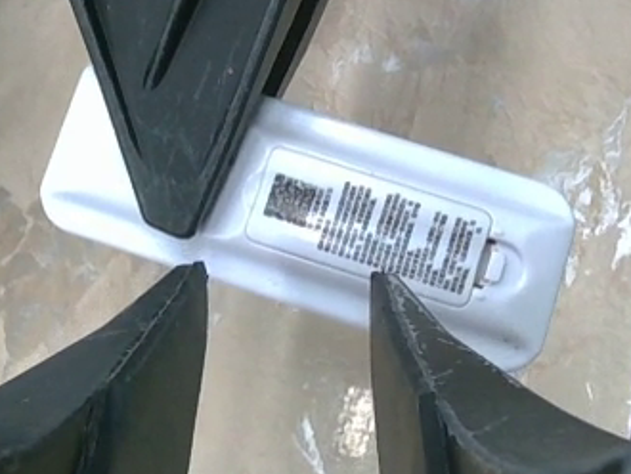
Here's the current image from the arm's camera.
- Is the spot at pixel (238, 119) nearer to the point the photo was taken from than the spot at pixel (171, 373)?
a) Yes
b) No
- b
- i need the depth for the spot at pixel (282, 69)
a) 0.202 metres
b) 0.102 metres
- a
- More than 0.45 metres between the camera and the spot at pixel (199, 446)?
a) Yes
b) No
- b
